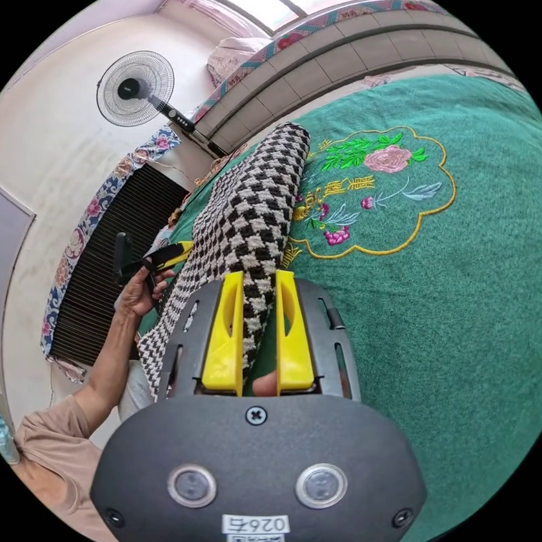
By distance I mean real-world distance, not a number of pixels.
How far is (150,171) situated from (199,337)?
1460mm

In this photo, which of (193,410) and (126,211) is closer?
(193,410)

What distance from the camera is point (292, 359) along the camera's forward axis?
0.067m

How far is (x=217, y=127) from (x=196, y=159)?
0.338m

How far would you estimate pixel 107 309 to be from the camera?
0.879m

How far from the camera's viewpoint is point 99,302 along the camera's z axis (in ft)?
2.760

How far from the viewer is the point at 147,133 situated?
3.355 feet

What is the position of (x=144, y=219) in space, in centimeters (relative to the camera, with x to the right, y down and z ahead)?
(-86.1, -36.8, 104.4)

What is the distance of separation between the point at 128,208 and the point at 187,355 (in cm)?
135.5

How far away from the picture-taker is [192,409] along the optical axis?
0.138 feet

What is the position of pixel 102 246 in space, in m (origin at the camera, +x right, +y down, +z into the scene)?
(-1.060, -0.171, 0.853)

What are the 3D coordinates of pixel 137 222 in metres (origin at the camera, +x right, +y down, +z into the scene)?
(-0.897, -0.342, 1.012)

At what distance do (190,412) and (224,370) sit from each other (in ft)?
0.072

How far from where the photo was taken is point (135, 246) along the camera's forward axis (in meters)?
1.022

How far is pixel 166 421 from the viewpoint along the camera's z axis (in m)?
0.037

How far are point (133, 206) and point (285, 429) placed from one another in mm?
1404

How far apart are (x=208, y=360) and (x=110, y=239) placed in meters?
1.319

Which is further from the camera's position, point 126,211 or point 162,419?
point 126,211

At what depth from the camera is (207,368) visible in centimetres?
6.2

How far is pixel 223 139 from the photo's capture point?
1.302m
